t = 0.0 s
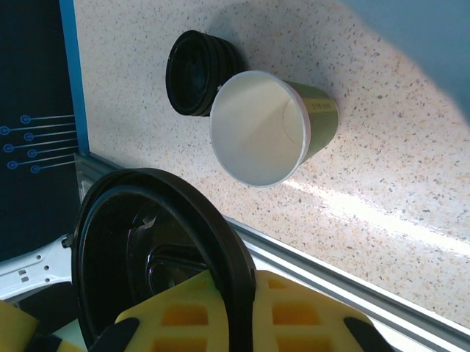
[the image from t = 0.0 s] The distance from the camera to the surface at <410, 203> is 26.3 centimeters.
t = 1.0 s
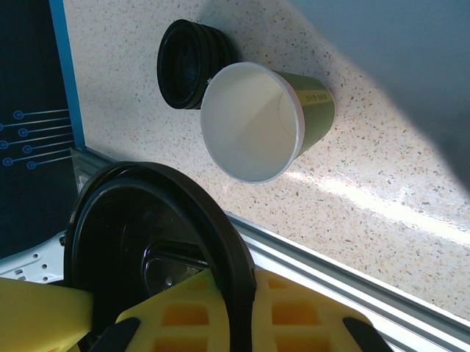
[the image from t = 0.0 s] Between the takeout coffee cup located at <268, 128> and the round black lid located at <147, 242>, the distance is 20.3 centimeters.
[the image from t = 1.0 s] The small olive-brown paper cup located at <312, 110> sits 21.1 centimeters from the camera.
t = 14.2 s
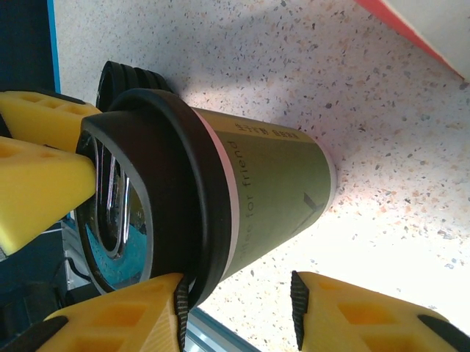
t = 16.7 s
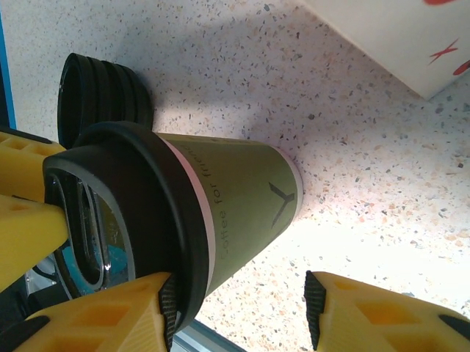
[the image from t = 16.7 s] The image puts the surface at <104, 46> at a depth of 29.6 centimeters.
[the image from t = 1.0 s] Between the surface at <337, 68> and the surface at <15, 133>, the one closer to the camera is the surface at <337, 68>.
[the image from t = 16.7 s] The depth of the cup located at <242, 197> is 11.3 centimeters.
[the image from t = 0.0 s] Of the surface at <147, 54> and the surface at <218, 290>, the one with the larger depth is the surface at <147, 54>.
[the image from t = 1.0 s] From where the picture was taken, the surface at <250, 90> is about 25.4 centimeters away.
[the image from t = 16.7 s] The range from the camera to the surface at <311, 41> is 16.3 centimeters.
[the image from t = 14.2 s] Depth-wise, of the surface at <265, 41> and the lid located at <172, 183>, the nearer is the lid located at <172, 183>.
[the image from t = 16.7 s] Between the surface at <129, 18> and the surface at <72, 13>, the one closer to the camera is the surface at <129, 18>.
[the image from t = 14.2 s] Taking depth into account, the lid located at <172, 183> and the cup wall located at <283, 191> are 5.1 centimeters apart.
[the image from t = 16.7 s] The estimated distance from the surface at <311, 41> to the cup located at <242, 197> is 10.8 centimeters.
